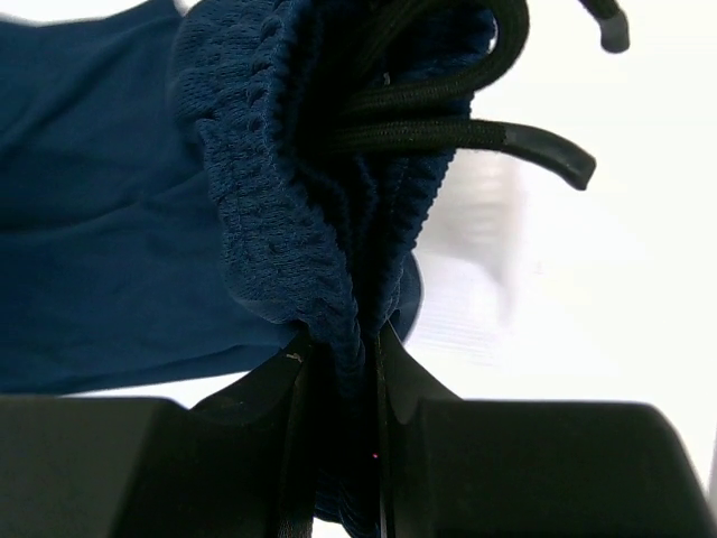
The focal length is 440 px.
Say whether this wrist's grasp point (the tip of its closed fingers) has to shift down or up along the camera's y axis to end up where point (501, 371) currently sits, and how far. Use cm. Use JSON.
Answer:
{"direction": "down", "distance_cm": 6.2}

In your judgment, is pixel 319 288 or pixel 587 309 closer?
pixel 319 288

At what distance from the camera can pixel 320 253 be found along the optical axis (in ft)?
0.362

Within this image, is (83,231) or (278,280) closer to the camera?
(278,280)

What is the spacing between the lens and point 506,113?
33.1 cm

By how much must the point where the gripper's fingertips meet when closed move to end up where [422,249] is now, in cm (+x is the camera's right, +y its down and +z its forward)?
(4.6, -3.1, 17.9)

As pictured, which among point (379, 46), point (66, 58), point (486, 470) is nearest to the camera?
point (486, 470)

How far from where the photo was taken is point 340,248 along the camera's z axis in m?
0.117

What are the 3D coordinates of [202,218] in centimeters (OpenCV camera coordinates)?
(-12.1, -3.5, 31.9)

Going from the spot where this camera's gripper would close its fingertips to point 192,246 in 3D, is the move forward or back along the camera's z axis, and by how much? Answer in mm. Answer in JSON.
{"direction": "forward", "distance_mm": 171}

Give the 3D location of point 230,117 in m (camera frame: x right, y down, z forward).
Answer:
(-0.035, -0.037, 0.110)

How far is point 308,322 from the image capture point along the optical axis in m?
0.117

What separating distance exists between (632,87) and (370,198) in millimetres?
324

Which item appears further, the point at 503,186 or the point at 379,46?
the point at 503,186

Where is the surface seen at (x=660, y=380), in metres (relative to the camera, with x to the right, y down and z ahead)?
(0.237, 0.093, 0.353)

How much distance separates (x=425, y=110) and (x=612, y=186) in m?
0.294

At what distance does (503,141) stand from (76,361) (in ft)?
1.142

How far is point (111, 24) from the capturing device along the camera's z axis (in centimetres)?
30.4

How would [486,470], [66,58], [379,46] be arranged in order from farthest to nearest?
[66,58], [379,46], [486,470]

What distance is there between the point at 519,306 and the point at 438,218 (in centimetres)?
9.3

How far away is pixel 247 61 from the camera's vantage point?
11.1 cm

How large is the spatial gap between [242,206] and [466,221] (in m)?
0.243

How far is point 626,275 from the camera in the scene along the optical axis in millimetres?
345

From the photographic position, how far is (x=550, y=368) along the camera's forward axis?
0.342 m

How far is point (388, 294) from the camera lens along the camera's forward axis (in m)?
0.125

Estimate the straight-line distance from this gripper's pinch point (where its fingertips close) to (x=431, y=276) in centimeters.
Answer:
18.9
